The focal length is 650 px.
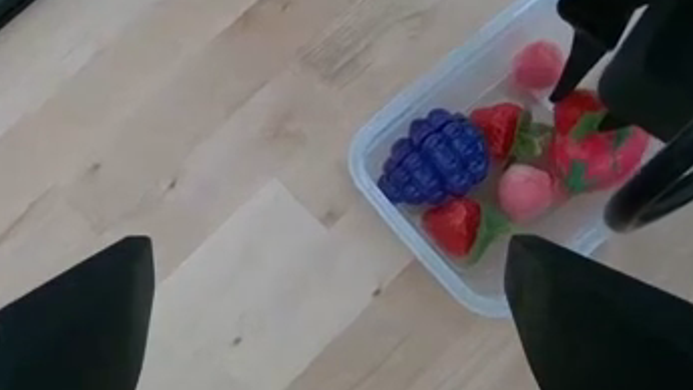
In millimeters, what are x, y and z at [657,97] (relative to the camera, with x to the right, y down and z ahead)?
(102, -33, 224)

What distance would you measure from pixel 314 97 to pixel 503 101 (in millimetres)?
115

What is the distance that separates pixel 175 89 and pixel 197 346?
0.161 meters

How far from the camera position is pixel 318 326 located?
377mm

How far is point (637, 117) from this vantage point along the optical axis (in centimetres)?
23.4

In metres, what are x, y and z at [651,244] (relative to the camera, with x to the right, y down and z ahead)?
(0.172, 0.027, 0.392)

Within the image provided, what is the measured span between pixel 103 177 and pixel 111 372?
33.3cm

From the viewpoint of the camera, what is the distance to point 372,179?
39.5 cm

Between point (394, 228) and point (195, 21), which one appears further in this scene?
point (195, 21)

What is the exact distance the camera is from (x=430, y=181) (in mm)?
358

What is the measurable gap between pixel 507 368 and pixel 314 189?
0.482 feet

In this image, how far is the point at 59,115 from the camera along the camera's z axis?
15.81 inches

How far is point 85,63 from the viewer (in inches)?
16.12

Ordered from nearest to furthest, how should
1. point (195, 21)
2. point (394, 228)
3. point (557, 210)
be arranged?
1. point (394, 228)
2. point (557, 210)
3. point (195, 21)

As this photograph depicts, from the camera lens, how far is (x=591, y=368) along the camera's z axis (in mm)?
89

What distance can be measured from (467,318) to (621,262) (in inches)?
3.70

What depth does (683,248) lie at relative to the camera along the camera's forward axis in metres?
0.392

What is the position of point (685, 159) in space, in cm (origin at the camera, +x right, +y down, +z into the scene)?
(9.8, -1.1, 19.9)

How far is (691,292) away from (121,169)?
13.35 inches

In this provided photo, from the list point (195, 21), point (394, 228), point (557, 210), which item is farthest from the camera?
point (195, 21)

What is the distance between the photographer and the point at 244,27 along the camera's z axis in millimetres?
418

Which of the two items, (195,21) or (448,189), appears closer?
(448,189)
